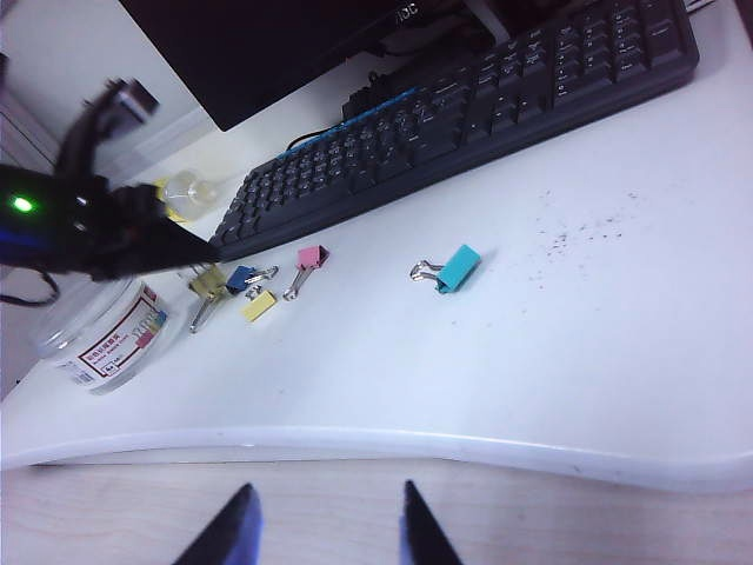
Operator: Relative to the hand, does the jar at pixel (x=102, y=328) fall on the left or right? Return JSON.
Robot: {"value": "left"}
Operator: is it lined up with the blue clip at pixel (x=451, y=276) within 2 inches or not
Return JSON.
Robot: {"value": false}
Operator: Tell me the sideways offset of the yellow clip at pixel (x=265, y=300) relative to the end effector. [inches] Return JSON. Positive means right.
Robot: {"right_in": -3.4}
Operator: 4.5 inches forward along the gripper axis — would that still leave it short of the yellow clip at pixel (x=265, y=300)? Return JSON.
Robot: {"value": true}
